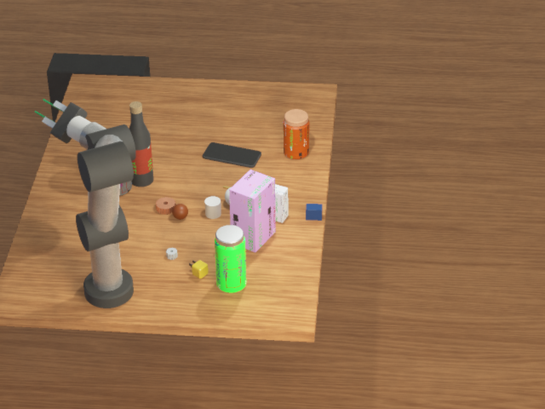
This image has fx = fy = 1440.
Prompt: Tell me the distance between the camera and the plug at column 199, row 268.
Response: 11.0 feet

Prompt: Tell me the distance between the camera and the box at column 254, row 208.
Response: 11.0 feet

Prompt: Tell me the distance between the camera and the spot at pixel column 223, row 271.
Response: 10.8 feet

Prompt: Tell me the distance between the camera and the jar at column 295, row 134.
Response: 12.1 feet

